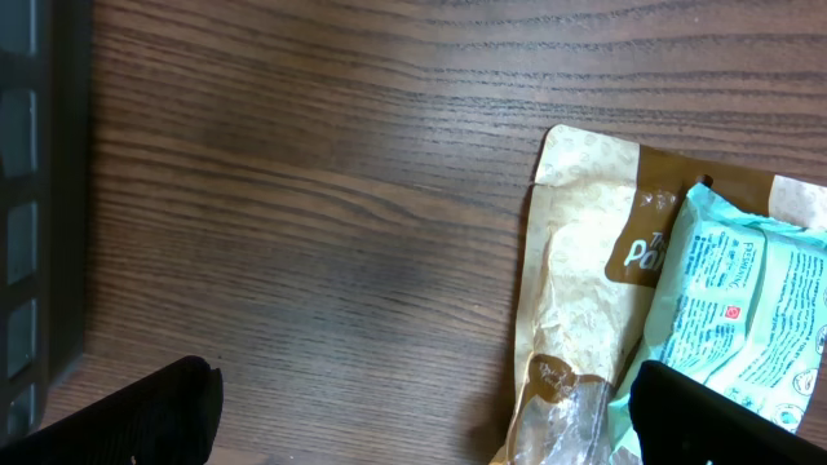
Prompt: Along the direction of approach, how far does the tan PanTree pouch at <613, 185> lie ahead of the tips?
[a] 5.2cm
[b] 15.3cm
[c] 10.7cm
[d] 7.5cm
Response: [c] 10.7cm

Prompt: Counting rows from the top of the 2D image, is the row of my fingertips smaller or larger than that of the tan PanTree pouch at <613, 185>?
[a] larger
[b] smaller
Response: [a] larger

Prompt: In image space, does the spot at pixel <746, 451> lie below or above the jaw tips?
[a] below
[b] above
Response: [a] below

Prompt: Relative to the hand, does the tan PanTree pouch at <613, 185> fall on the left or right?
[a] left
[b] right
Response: [b] right

